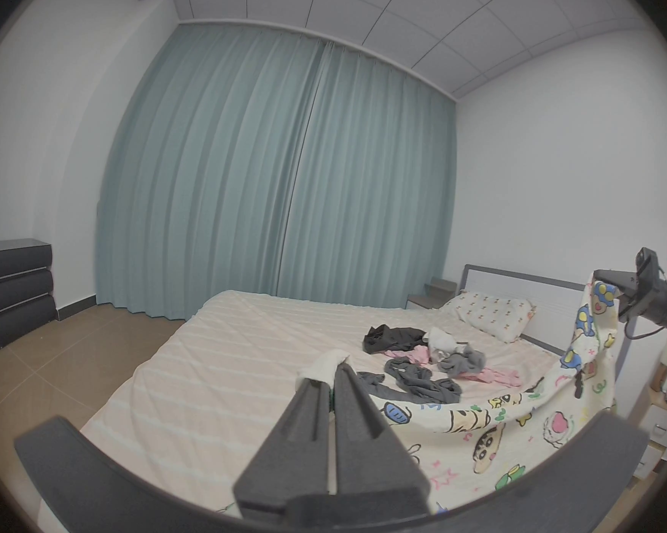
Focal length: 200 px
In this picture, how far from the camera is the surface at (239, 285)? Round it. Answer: 142 centimetres
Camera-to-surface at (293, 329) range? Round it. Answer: 82 centimetres
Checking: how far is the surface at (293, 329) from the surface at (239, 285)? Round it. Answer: 82 centimetres
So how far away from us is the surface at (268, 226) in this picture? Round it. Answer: 142 centimetres
